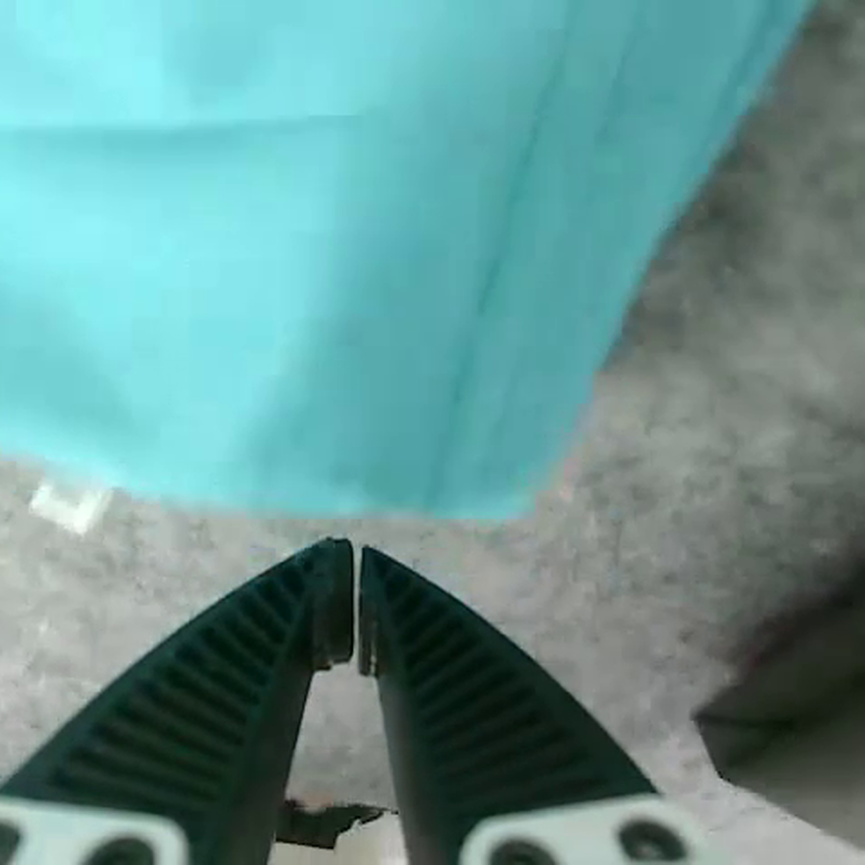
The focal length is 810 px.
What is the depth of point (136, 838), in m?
0.07
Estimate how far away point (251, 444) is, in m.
0.15
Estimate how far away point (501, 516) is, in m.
0.16
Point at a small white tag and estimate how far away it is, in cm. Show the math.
Position in the image: (72, 509)
Edge pixels: (31, 503), (102, 512)
Size in pixels = sqrt((102 - 31)^2 + (512 - 503)^2) = 72 px
Actual size ≈ 1.5 cm
Depth = focal length * actual size / size in pixels = 810 * 1.5 / 72 = 16.9 cm
